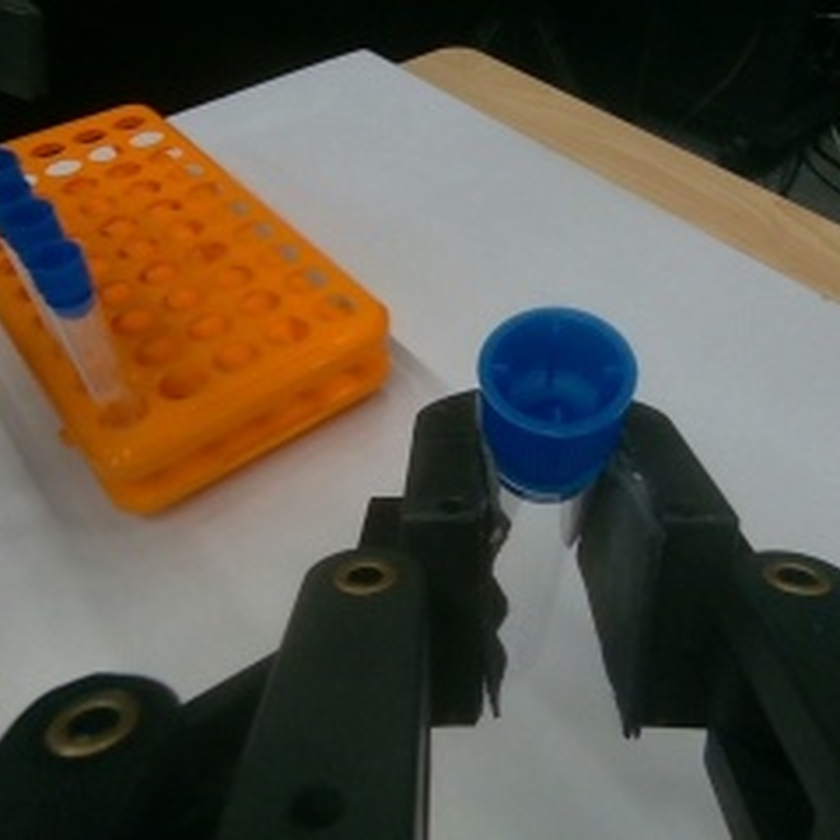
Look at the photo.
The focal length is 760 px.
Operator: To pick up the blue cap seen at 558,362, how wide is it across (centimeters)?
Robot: 1.5 cm
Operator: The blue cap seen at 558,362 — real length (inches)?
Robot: 0.8 in
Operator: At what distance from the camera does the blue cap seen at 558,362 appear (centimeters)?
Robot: 8.5 cm
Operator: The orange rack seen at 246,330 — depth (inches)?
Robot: 11.8 in
